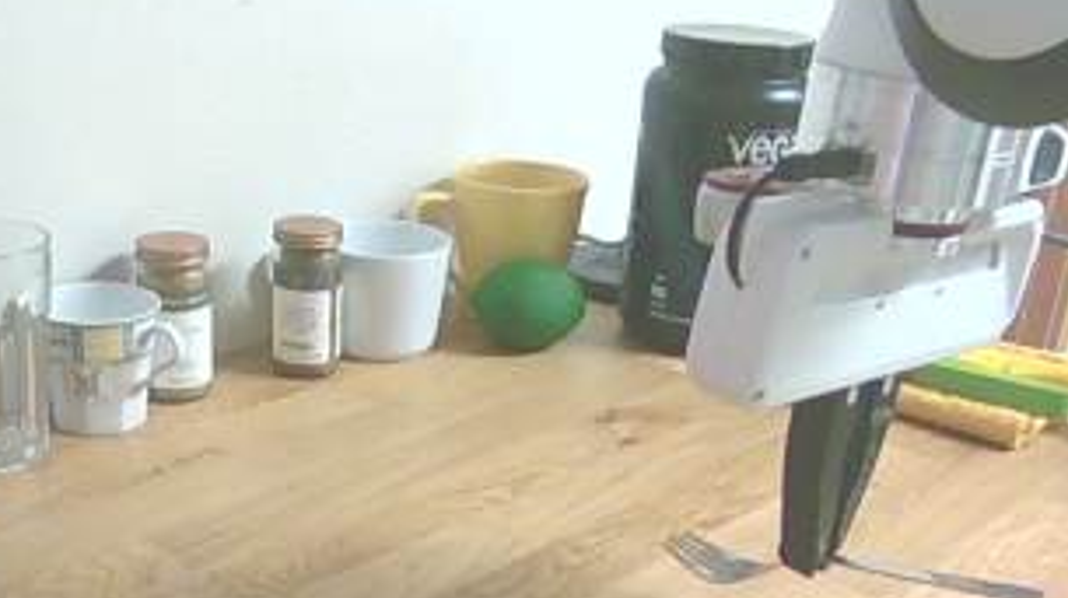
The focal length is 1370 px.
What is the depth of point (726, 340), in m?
0.528
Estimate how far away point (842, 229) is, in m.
0.523
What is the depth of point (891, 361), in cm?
59.8
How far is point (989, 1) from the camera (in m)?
0.394
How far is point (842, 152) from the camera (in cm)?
53.1
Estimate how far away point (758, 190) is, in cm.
50.7
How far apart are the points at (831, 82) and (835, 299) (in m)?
0.085
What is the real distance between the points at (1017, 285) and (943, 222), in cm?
10.1
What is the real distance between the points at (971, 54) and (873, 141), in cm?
12.2
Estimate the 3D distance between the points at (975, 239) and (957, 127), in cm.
9.3
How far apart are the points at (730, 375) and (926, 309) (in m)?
0.116
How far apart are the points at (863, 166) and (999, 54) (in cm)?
13.2
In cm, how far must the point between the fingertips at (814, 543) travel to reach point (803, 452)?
5.2
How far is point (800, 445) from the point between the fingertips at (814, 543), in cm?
5.4
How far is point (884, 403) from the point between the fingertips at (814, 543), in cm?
7.4
